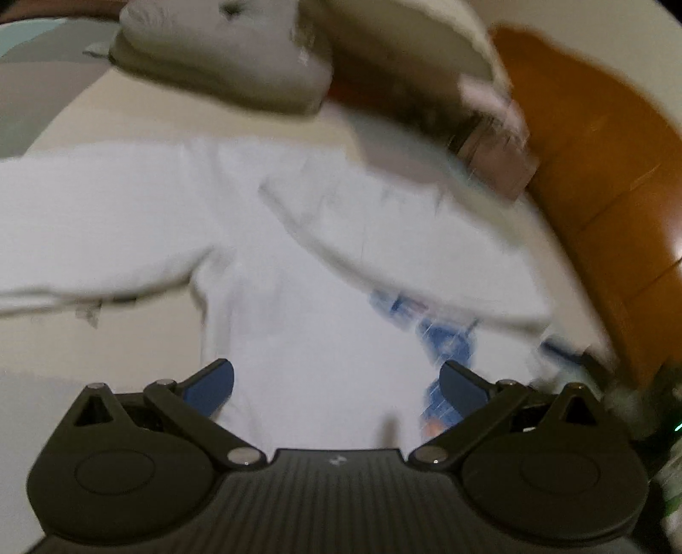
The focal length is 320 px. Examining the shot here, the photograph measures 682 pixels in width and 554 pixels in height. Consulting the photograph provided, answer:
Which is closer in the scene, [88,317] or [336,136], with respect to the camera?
[88,317]

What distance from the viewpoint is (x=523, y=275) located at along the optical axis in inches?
15.39

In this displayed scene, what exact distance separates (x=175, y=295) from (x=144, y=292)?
19 mm

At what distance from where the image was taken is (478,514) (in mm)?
40

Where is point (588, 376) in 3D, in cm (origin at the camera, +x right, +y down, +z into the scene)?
(27.1, 9.5, 25.7)

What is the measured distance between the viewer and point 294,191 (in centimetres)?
25.7

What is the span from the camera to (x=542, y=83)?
2.764 ft

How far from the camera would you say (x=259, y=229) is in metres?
0.212

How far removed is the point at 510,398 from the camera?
0.259ft

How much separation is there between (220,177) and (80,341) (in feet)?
0.512

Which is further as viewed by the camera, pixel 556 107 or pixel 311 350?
pixel 556 107

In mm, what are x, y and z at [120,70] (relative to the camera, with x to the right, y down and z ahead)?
(-265, -265, 246)

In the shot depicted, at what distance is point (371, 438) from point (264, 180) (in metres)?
0.207

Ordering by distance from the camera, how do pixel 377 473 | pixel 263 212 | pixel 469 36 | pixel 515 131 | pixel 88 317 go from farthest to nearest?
pixel 515 131 → pixel 469 36 → pixel 263 212 → pixel 88 317 → pixel 377 473

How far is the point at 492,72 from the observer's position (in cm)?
44.2

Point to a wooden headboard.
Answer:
[605, 205]

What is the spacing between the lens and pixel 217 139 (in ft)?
0.836

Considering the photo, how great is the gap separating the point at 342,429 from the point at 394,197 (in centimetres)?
25.6
